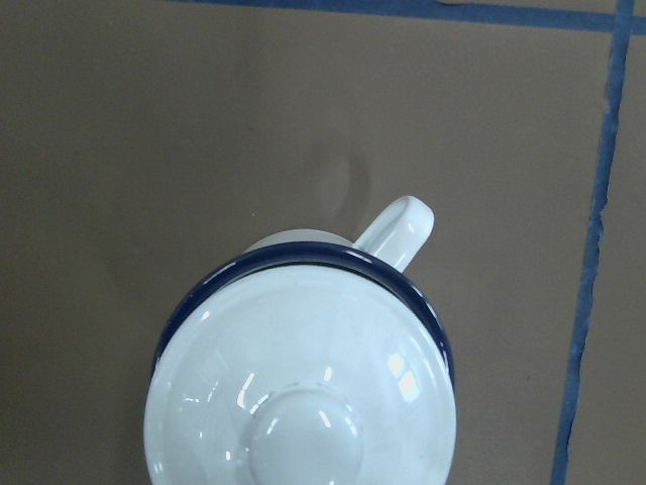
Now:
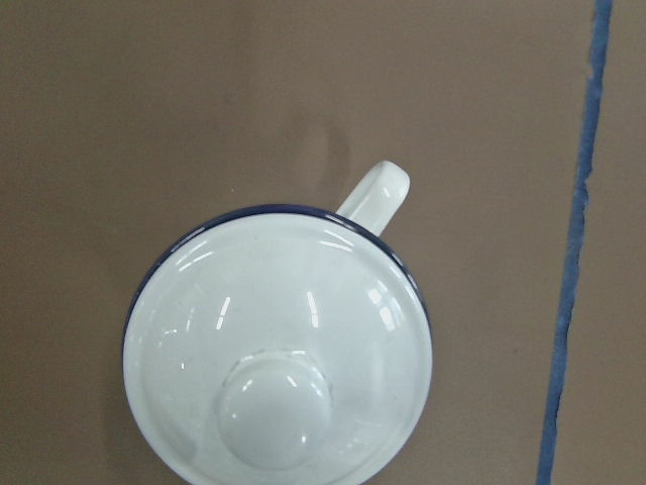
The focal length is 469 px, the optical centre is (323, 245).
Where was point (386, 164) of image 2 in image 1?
[410, 199]
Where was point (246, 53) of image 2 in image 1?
[271, 82]
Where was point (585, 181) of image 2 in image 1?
[601, 213]
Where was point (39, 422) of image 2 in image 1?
[56, 440]
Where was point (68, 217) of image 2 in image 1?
[91, 239]
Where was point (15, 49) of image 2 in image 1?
[45, 73]
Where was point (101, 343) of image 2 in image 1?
[120, 362]
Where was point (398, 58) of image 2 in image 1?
[419, 90]
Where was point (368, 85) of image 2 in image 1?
[390, 115]
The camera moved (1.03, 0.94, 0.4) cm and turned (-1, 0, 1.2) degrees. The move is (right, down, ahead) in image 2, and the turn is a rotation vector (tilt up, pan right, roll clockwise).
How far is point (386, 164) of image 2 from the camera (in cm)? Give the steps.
Match in image 1: (410, 199)
Lens distortion: small
Corrected for the turn = (410, 199) rotated by (1, 0, -1.2) degrees = (409, 189)
Parallax in y = 189 - 164 = 25 px
Pixels from centre = 189 - 245 = -56 px
Depth = (focal length × move down - pixels from centre × move ahead) / parallax = (469 × 0.94 - (-56) × 0.4) / 25 = (440.86 - (-22.4)) / 25 = 463.26 / 25 = 18.5 cm
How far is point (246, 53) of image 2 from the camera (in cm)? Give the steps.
Match in image 1: (271, 82)
Lens distortion: small
Corrected for the turn = (271, 82) rotated by (1, 0, -1.2) degrees = (267, 74)
Parallax in x = 267 - 246 = 21 px
Pixels from centre = 267 - 323 = -56 px
Depth = (focal length × move right - pixels from centre × move ahead) / parallax = (469 × 1.03 - (-56) × 0.4) / 21 = (483.07 - (-22.4)) / 21 = 505.47 / 21 = 24.1 cm
